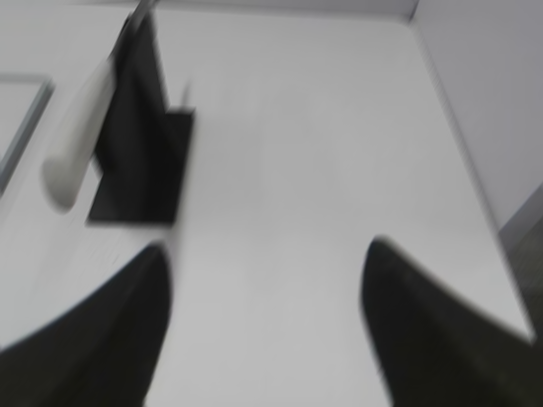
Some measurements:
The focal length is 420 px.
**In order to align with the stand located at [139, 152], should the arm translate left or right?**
left

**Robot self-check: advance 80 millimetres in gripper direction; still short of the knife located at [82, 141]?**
yes

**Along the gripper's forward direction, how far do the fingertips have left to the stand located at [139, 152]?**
246 millimetres

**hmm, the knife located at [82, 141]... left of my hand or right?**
left

